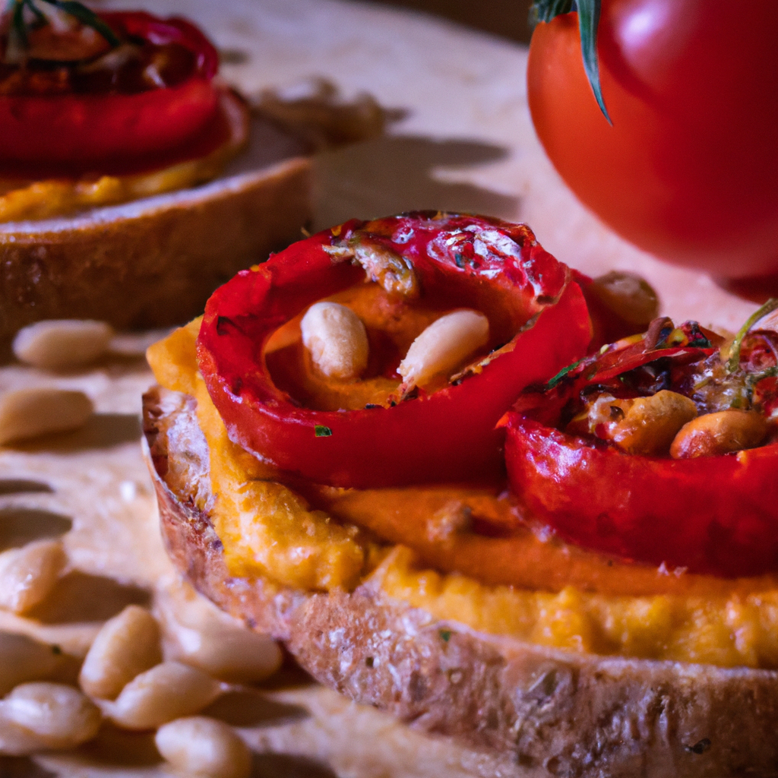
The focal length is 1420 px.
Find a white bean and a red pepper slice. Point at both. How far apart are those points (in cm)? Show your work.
White bean: pixel (214, 639), depth ≈ 16.0 cm
Red pepper slice: pixel (409, 424), depth ≈ 15.1 cm
Gap across the image ≈ 3.3 cm
Depth gap = 16.0 − 15.1 = 0.9 cm
Straight-line distance = √(gap across the image² + depth gap²) = √(3.3² + 0.9²) = 3.4 cm
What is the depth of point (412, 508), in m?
0.15
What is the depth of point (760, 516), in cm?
14.3
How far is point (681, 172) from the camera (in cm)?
19.0
